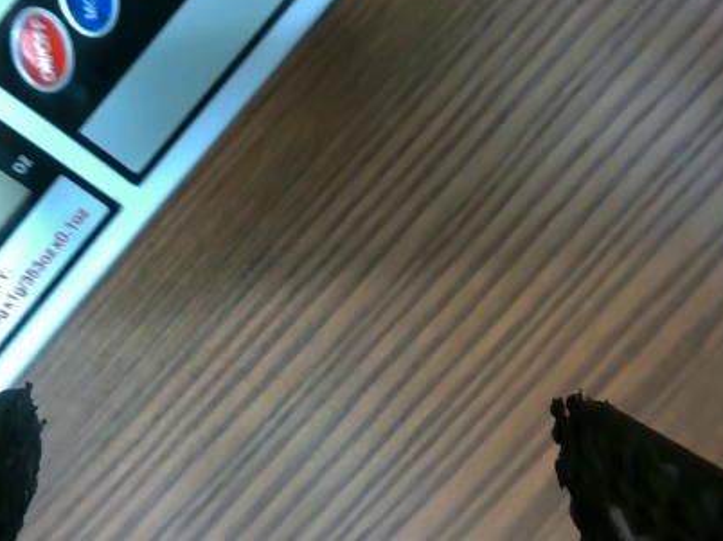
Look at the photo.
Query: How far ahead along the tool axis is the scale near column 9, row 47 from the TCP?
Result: 45 mm
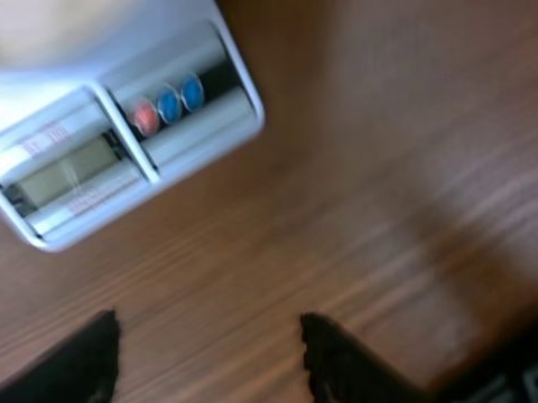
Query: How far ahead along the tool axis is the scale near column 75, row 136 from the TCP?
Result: 115 mm
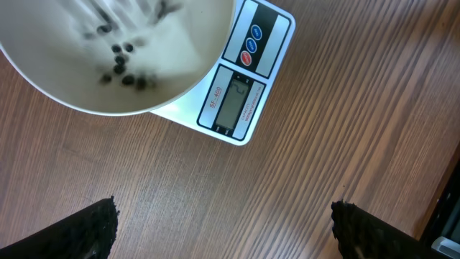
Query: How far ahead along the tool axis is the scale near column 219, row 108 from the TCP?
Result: 164 mm
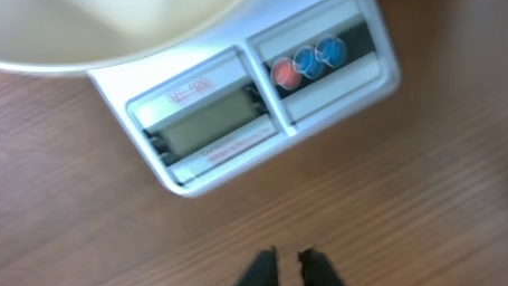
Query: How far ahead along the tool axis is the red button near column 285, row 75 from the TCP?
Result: 131 mm
